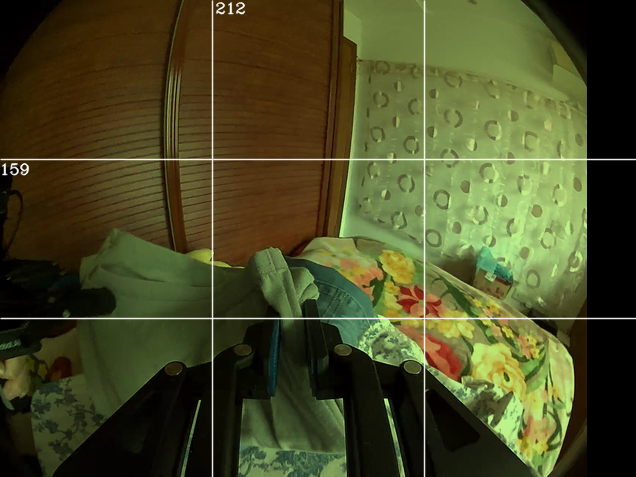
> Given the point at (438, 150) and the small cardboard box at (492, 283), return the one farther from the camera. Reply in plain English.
The point at (438, 150) is the more distant one.
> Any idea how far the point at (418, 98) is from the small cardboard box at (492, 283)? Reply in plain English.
About 146 cm apart.
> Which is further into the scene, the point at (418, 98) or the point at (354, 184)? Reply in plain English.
That's the point at (354, 184).
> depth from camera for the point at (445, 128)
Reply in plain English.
Maybe 127 cm.
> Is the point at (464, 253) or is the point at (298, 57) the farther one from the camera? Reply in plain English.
The point at (464, 253).
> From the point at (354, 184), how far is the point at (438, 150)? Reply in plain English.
Looks like 85 cm.
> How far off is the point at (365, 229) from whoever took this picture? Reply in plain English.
The point at (365, 229) sits about 210 cm away.
